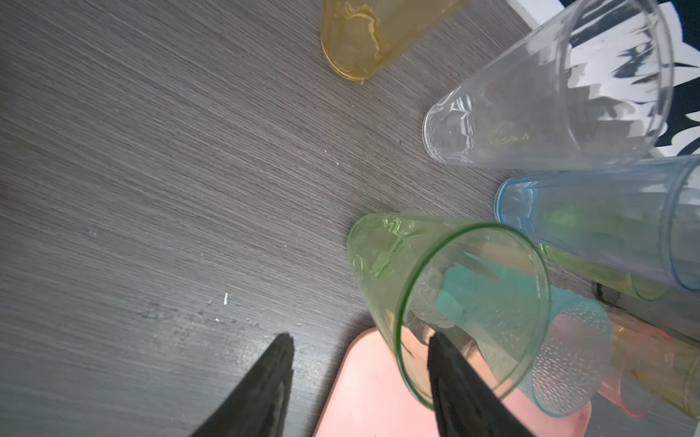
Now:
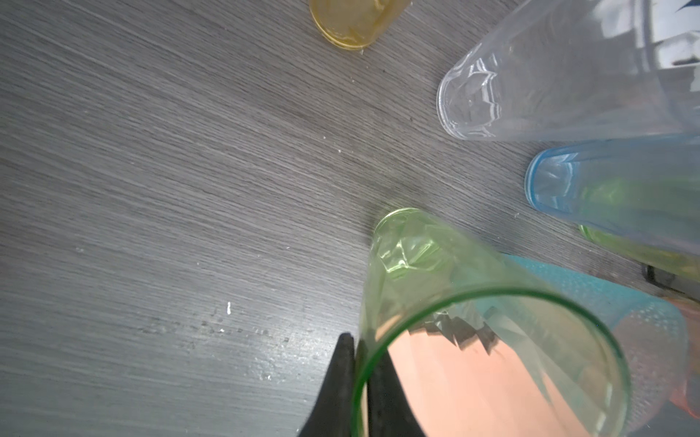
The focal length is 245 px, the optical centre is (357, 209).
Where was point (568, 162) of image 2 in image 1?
[529, 188]
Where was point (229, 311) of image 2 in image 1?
[225, 302]
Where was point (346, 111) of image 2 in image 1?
[345, 131]
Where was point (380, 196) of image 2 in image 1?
[370, 206]
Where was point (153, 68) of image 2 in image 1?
[182, 79]
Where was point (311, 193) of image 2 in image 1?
[310, 198]
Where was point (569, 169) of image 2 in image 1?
[530, 194]
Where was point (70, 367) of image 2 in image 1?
[66, 347]
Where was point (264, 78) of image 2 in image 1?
[277, 96]
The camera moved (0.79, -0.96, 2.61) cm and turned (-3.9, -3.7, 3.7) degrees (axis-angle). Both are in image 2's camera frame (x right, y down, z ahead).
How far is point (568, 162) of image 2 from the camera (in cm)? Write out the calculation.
Same point in image 1: (529, 188)
Lens distortion: small
Without the rotation = (529, 188) rotated by (3.9, 3.7, -3.7) degrees = (553, 157)
Shift in x = 553 - 568 = -15 px
Pixels from centre = 553 - 357 = 196 px
Depth = (focal length · move right - pixels from centre · move ahead) / shift = (245 · 0.79 - 196 · 2.61) / (-15) = (193.55 - 511.56) / (-15) = -318.01 / (-15) = 21.2 cm
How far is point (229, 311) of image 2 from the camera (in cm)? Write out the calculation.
Same point in image 1: (225, 302)
Lens distortion: small
Without the rotation = (225, 302) rotated by (3.9, 3.7, -3.7) degrees = (253, 288)
Shift in x = 253 - 229 = 24 px
Pixels from centre = 253 - 357 = -104 px
Depth = (focal length · move right - pixels from centre · move ahead) / shift = (245 · 0.79 - (-104) · 2.61) / 24 = (193.55 - (-271.44)) / 24 = 464.99 / 24 = 19.4 cm
